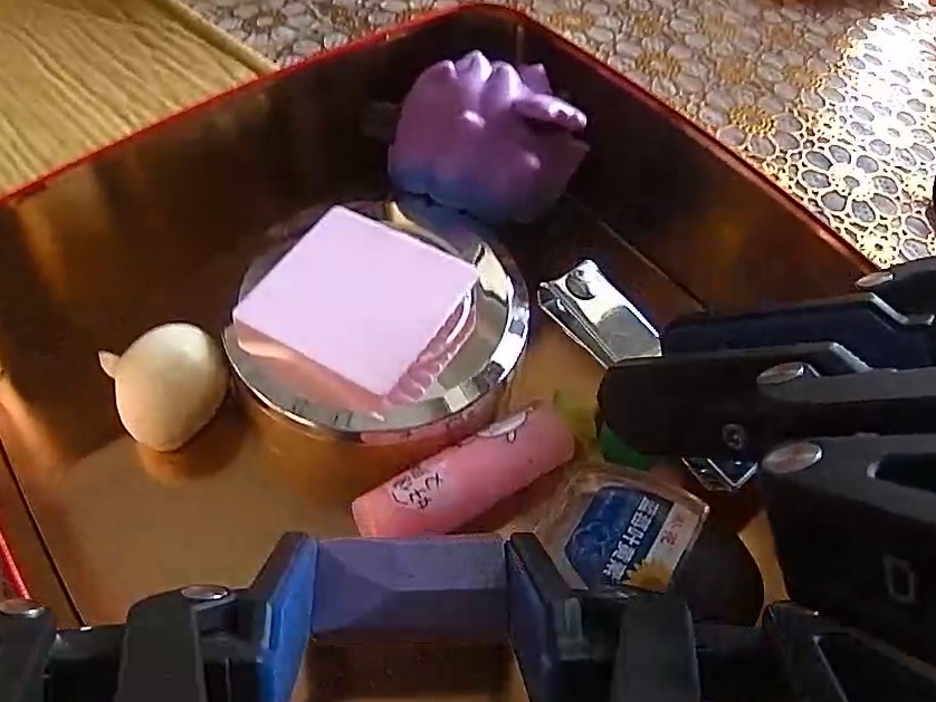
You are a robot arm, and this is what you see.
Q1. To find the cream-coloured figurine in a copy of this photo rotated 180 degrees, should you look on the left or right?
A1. right

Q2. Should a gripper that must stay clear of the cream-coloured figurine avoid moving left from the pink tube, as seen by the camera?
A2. yes

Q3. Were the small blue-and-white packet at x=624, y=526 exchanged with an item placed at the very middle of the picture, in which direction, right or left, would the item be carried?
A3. right

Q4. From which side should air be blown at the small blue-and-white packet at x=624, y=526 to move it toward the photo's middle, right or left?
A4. right

